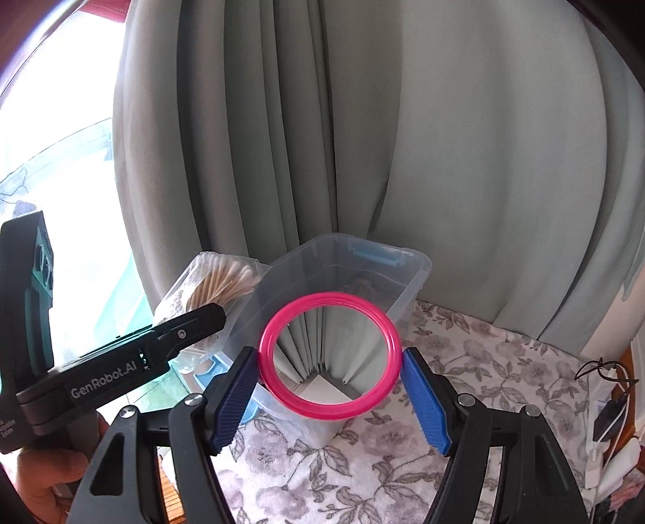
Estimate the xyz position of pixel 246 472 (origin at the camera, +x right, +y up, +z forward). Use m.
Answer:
(-0.104, -0.246, 0.243)

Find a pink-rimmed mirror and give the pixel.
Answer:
[330, 358]

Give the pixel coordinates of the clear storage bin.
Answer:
(407, 282)

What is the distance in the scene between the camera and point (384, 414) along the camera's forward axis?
30.8cm

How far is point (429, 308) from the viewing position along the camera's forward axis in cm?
47.4

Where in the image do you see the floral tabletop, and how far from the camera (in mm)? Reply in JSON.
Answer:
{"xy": [463, 362], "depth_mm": 359}

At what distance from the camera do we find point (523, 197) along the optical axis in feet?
0.844

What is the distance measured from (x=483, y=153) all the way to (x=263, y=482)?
0.523 meters

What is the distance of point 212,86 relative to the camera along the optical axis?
7.56 inches

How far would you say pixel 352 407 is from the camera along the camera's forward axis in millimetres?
100

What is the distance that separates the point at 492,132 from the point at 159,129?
39.8cm

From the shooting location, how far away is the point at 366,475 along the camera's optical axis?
23.5 cm

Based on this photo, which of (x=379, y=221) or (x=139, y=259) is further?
(x=379, y=221)

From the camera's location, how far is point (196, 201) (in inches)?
10.53

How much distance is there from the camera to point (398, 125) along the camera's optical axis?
30.6 cm

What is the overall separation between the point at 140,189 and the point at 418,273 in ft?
1.134

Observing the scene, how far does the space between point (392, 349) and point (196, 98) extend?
31.5 centimetres

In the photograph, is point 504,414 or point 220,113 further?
point 220,113

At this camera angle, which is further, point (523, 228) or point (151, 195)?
point (523, 228)

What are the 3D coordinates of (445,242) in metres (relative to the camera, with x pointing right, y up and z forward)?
(0.200, 0.069, 0.381)
